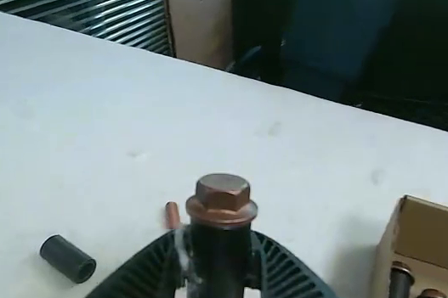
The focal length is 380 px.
**Question:** Length of the loose black sleeve @ (68, 259)?
a: 26 mm
b: 38 mm
**Answer:** b: 38 mm

**Question:** Estimate the loose black sleeve @ (68, 259)'s real width, not how big it looks in the image.
a: 81 mm
b: 37 mm
c: 17 mm
**Answer:** c: 17 mm

**Question:** Give me the direct distance from the loose black sleeve @ (68, 259) to the cardboard box @ (444, 227).
a: 161 mm
b: 111 mm
c: 235 mm
d: 76 mm
**Answer:** c: 235 mm

**Question:** What's the camera depth reading for the cardboard box @ (444, 227)?
a: 246 mm
b: 345 mm
c: 485 mm
d: 681 mm
**Answer:** a: 246 mm

